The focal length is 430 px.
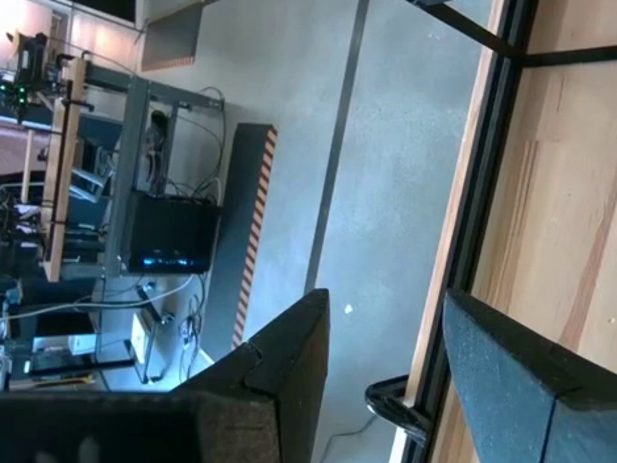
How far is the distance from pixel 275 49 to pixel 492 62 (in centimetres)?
231.5

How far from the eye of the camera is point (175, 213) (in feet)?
9.121

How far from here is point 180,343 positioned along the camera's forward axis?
10.575 feet

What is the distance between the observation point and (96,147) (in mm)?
3738

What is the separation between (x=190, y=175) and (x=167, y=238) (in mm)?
552

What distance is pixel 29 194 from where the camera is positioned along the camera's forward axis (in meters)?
3.130

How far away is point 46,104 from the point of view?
9.454ft

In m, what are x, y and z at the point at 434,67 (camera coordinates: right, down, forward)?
(0.455, -0.588, 1.491)

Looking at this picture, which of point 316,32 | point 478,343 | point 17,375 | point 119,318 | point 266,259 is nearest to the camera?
point 478,343

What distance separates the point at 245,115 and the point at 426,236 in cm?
164.3

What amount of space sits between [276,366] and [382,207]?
1626mm

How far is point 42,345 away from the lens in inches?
130.04

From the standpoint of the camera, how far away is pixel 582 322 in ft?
0.949

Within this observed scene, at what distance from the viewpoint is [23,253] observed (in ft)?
9.788

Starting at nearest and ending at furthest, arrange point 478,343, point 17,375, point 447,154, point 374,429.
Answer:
point 478,343
point 447,154
point 374,429
point 17,375

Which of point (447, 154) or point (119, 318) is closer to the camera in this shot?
point (447, 154)

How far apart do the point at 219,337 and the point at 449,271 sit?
2548 mm

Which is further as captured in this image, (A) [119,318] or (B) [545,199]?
(A) [119,318]

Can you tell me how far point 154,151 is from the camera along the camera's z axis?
3007mm

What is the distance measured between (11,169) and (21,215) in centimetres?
64.0

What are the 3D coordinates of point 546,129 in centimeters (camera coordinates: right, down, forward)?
(19.0, -8.2, 32.2)

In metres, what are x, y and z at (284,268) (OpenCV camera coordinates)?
(-0.114, 0.192, 2.204)

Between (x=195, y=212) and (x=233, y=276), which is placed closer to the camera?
(x=233, y=276)
